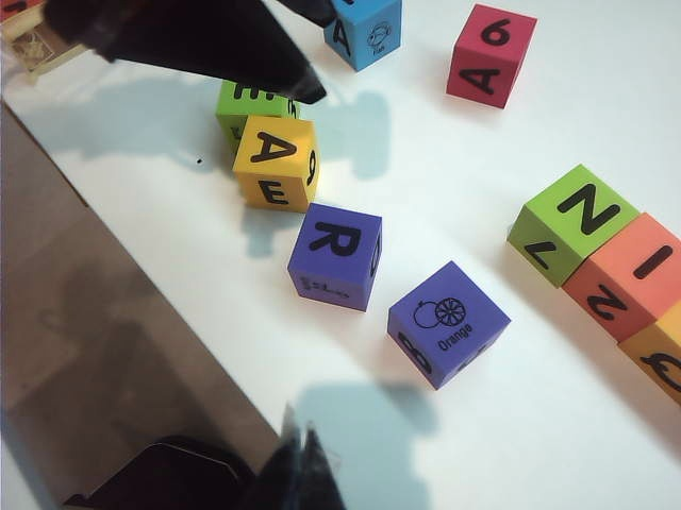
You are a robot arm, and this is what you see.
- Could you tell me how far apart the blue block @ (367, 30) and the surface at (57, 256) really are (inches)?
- 45.0 inches
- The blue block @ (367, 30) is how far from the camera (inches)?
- 16.1 inches
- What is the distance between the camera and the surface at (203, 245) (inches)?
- 14.9 inches
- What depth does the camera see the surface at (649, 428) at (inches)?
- 11.8 inches
